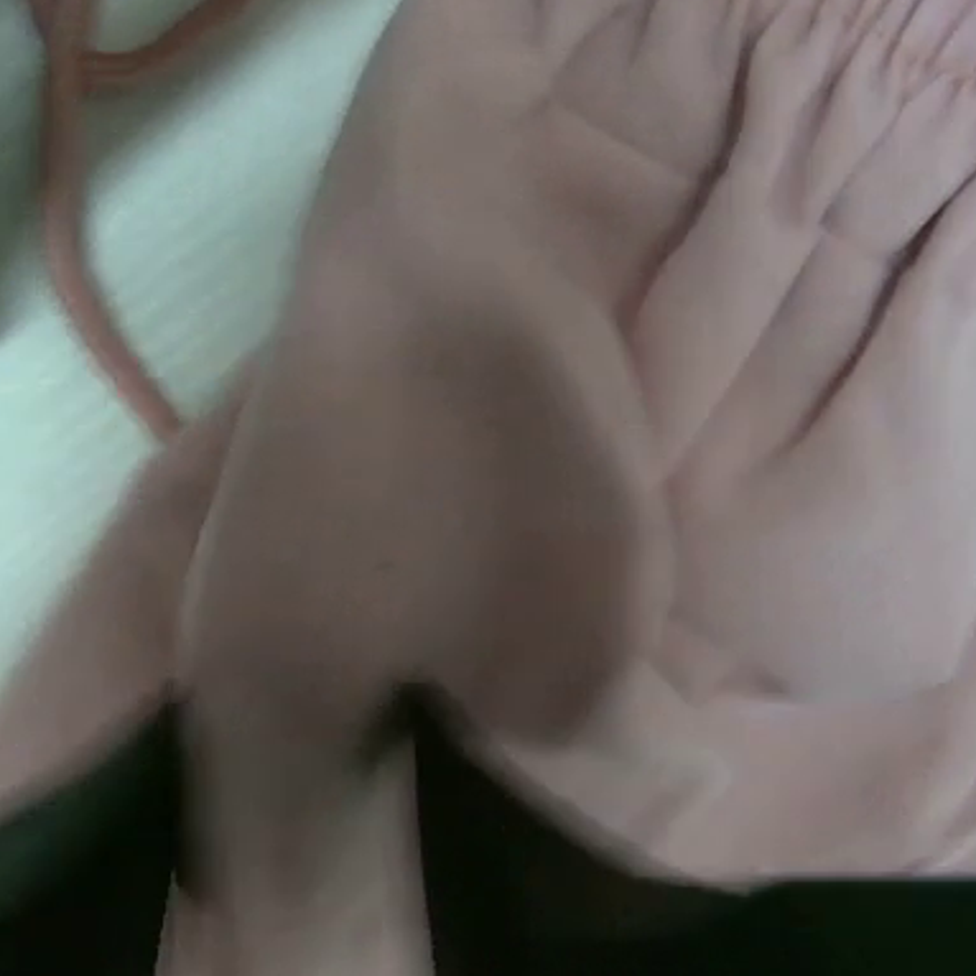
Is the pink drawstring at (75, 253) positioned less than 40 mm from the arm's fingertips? no
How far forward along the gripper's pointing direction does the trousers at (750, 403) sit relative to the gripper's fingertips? 63 mm
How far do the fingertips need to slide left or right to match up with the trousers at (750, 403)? 82 mm right
